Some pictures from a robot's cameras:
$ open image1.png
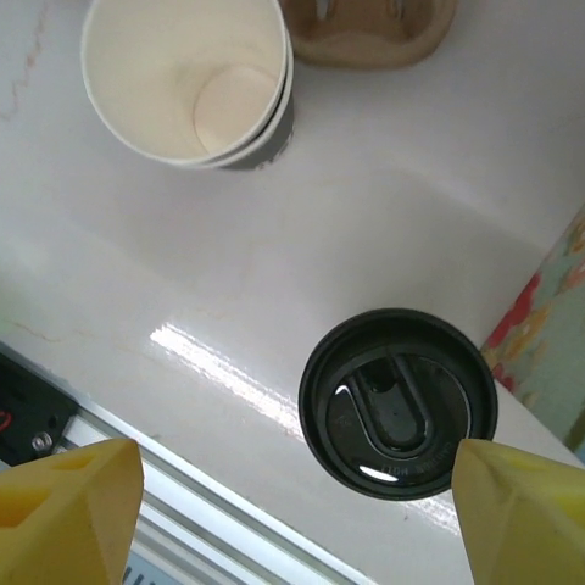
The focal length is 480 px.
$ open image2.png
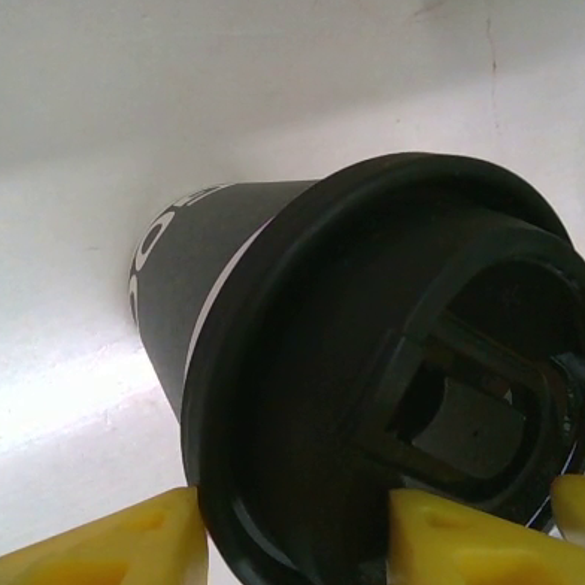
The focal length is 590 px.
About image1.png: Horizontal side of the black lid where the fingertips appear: left
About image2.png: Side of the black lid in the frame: right.
